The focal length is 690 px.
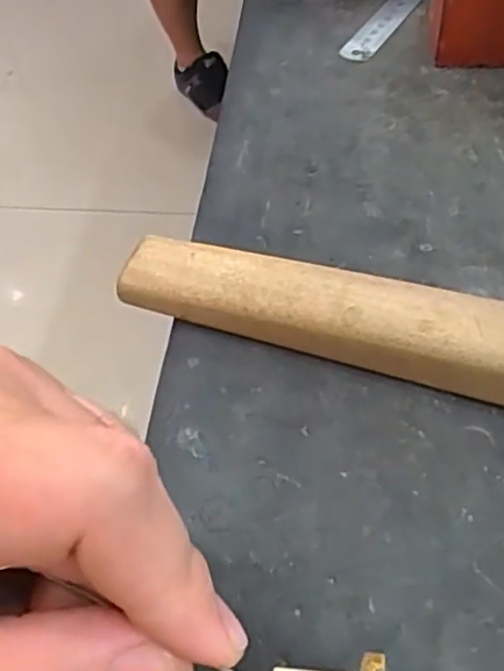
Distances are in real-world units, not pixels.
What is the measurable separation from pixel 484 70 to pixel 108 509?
357 mm

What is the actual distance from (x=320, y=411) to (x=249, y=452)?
0.031 meters

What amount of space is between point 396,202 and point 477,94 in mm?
103

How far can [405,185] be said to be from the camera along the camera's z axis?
331mm

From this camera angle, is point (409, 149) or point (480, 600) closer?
point (480, 600)

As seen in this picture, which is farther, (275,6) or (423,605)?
(275,6)

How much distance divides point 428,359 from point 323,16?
28.4 cm

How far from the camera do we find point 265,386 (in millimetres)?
267

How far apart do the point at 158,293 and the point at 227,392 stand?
0.164 feet

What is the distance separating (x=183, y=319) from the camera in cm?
28.7

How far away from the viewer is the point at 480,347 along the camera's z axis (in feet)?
0.776

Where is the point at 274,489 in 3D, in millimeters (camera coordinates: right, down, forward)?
(8, 54, 241)

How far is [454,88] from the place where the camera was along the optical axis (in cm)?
38.0

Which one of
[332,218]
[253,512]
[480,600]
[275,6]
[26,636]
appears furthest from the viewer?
[275,6]

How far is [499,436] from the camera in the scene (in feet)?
0.809

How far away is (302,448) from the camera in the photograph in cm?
25.0

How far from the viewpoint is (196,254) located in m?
0.278

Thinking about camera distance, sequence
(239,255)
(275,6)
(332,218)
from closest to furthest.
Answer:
(239,255) → (332,218) → (275,6)

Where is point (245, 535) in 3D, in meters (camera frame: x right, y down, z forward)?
(-0.002, 0.067, 0.232)

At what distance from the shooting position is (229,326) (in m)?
0.277

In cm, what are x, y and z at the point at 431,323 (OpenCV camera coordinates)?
(6.4, -0.4, 24.4)

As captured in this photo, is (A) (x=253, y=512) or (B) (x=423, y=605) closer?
(B) (x=423, y=605)

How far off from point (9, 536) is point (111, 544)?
0.017 m
